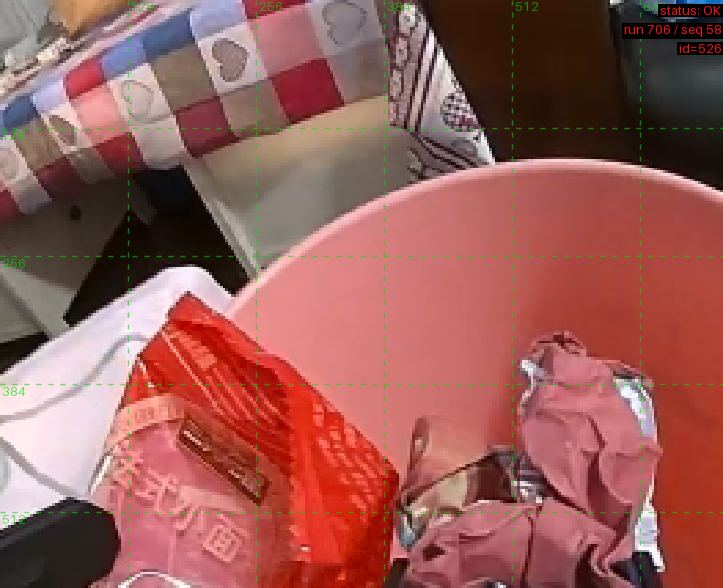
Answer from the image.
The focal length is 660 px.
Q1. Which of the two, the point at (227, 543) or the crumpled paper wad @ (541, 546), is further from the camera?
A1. the point at (227, 543)

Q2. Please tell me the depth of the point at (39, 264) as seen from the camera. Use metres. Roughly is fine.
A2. 1.28 meters

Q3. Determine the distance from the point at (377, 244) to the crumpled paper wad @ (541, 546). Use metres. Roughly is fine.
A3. 0.18 meters

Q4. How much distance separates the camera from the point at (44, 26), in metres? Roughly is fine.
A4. 1.36 meters

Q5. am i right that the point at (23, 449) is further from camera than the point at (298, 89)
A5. no

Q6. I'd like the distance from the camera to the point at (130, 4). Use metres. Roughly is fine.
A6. 1.12 meters

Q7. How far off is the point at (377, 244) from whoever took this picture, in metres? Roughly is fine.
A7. 0.27 meters

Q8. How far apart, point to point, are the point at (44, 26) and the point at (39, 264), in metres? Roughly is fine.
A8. 0.58 meters

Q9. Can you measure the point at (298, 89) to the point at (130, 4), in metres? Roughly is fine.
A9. 0.57 meters

